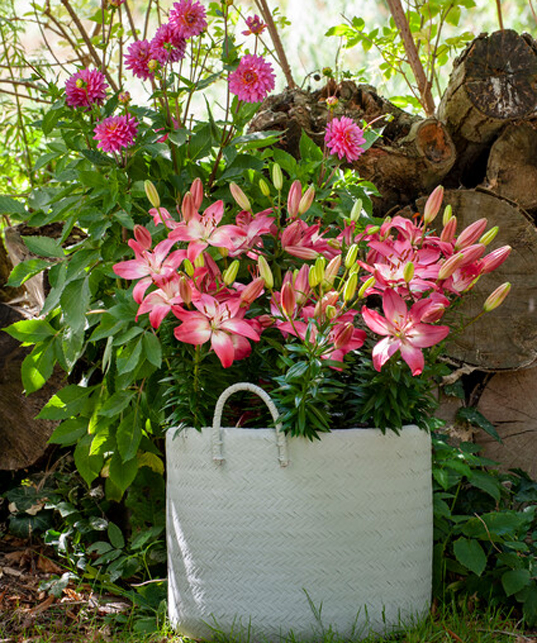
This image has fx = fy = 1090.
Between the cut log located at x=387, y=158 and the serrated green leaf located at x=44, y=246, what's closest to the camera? serrated green leaf
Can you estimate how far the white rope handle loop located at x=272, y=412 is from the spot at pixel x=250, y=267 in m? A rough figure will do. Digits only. 0.3
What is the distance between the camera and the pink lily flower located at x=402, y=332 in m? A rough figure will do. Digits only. 1.7
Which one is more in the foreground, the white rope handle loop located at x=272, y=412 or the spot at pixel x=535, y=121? white rope handle loop located at x=272, y=412
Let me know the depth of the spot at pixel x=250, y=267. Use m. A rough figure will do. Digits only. 2.0
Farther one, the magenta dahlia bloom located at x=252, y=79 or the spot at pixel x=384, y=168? spot at pixel x=384, y=168
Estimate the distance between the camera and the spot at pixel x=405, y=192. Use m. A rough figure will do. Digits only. 2.4
